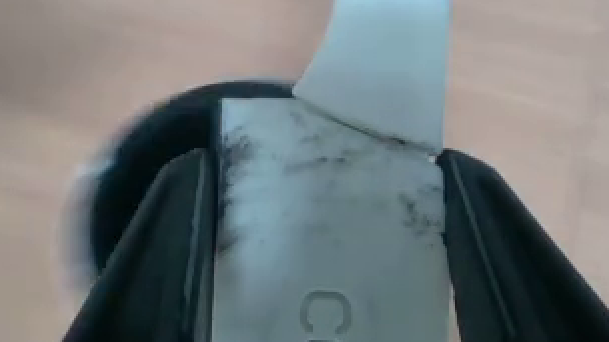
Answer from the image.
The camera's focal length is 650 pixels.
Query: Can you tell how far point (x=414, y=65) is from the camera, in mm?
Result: 134 millimetres.
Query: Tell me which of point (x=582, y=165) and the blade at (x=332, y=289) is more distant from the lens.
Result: Point (x=582, y=165).
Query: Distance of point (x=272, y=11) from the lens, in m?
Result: 0.661 metres.
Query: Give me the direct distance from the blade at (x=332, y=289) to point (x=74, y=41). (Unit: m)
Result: 0.591 metres.
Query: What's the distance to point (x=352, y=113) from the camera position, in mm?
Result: 131 millimetres.
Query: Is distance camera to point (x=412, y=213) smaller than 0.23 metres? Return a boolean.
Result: True
